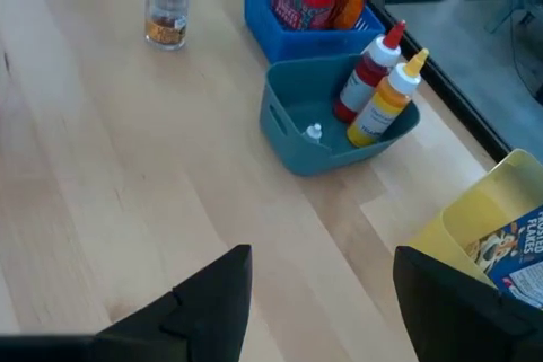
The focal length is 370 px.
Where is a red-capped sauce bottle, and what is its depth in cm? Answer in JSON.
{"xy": [381, 56], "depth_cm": 35.2}
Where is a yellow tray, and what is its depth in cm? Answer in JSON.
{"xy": [518, 185], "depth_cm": 40.7}
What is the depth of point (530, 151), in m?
2.154
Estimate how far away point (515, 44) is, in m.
2.869
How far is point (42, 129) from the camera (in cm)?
29.7
